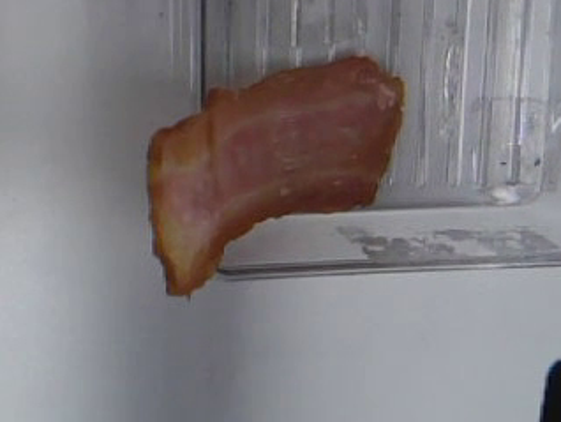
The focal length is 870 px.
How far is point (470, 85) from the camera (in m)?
0.290
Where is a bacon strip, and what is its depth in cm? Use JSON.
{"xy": [274, 158], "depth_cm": 27.5}
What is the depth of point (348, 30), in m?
0.280
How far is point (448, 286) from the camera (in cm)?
30.2
